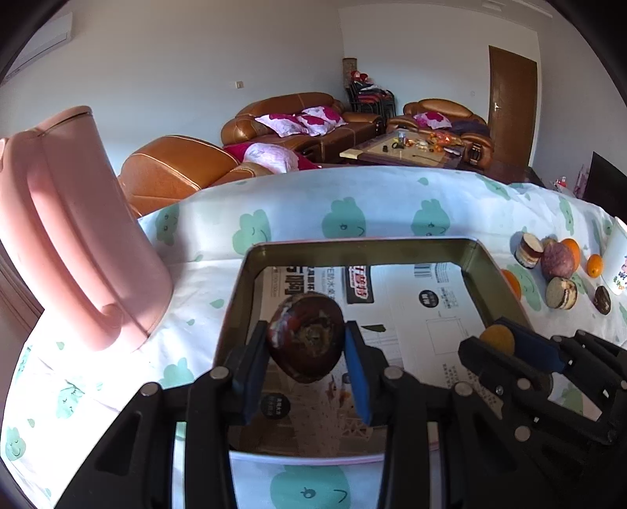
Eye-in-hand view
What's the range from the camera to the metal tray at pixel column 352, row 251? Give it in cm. 19.3 centimeters
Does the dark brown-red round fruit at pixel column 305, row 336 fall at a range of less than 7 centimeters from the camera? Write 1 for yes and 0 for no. 0
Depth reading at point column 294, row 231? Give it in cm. 24.3 centimeters
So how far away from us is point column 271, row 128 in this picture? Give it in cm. 201.3 centimeters
